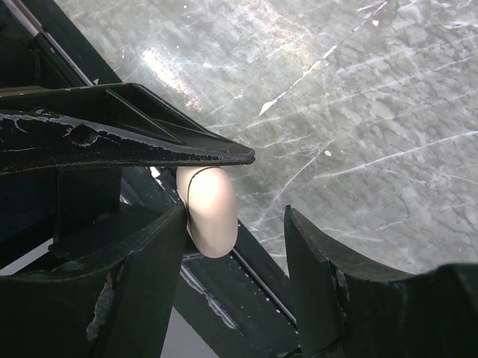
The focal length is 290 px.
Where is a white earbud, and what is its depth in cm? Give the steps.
Location: (205, 188)
Endpoints: (190, 214), (236, 203)
Size in pixels = sqrt((236 - 190)**2 + (214 - 203)**2) = 47 px
Physical size ~ 2.4 cm
Depth = focal length * physical size / size in pixels = 290 * 2.4 / 47 = 14.8 cm
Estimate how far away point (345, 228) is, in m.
0.345
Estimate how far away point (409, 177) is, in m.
0.321
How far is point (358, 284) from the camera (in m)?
0.052
